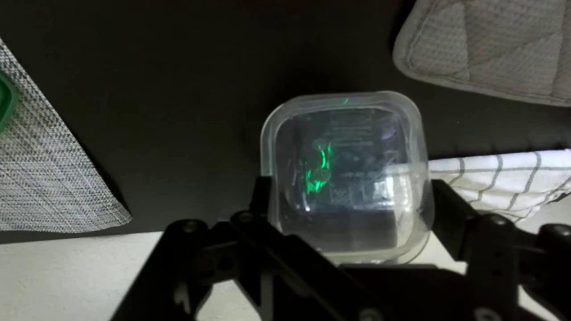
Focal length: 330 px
<question>Along the viewing direction, how far away is the spot at (233,199)?
1: 165 mm
2: 355 mm</question>
<answer>2: 355 mm</answer>
<question>Can you measure the spot at (51,261) to the spot at (3,100)?
1: 429 mm
2: 632 mm
3: 291 mm
4: 197 mm</question>
<answer>3: 291 mm</answer>
<question>So which is further, the spot at (78,130) or the spot at (374,188)?
1: the spot at (374,188)
2: the spot at (78,130)</question>
<answer>2: the spot at (78,130)</answer>
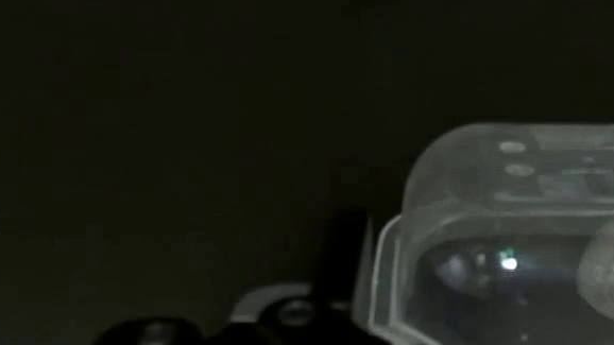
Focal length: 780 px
<question>Along the viewing direction, how far away is the spot at (229,145)?
1: 378 mm
2: 209 mm</question>
<answer>2: 209 mm</answer>
<question>Can you measure the spot at (229,145) to the spot at (457,59)?
1: 110 mm
2: 64 mm</question>
<answer>2: 64 mm</answer>
<question>So which is further, the spot at (265,90) or the spot at (163,221)?
1: the spot at (265,90)
2: the spot at (163,221)</question>
<answer>2: the spot at (163,221)</answer>
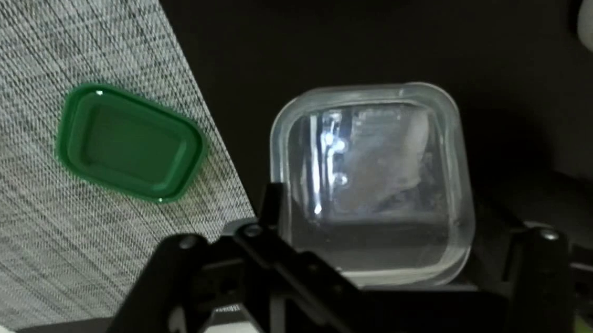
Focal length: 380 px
<question>Along the viewing direction, how far away is the dark counter @ (372,32)?
1: 370 mm
2: 631 mm
3: 217 mm
4: 1075 mm</question>
<answer>3: 217 mm</answer>
<question>Can you measure the grey woven placemat @ (21,226) to the spot at (460,223)?
1: 610 mm
2: 200 mm
3: 350 mm</question>
<answer>3: 350 mm</answer>
<question>So which is further, the grey woven placemat @ (21,226) or the spot at (585,98)?
1: the spot at (585,98)
2: the grey woven placemat @ (21,226)</question>
<answer>2: the grey woven placemat @ (21,226)</answer>
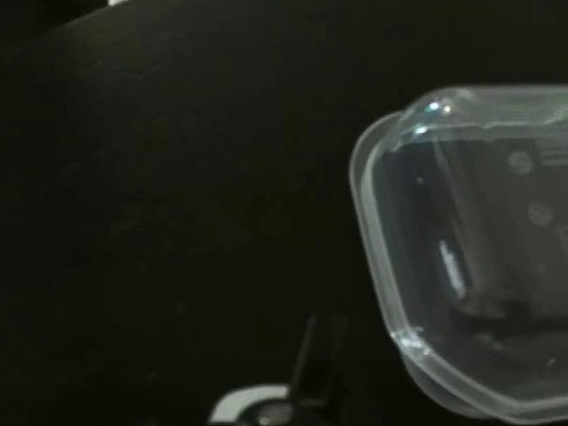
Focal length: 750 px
<question>Along the viewing direction, how far away is the spot at (470,424)?
1: 171 mm
2: 318 mm</question>
<answer>1: 171 mm</answer>
<question>Can you measure the spot at (470,424) to the spot at (281,93)?
1: 214 mm
2: 103 mm
3: 50 mm</question>
<answer>2: 103 mm</answer>
<question>So which is further, the spot at (220,75) or the spot at (373,376)?
1: the spot at (373,376)
2: the spot at (220,75)</question>
<answer>2: the spot at (220,75)</answer>
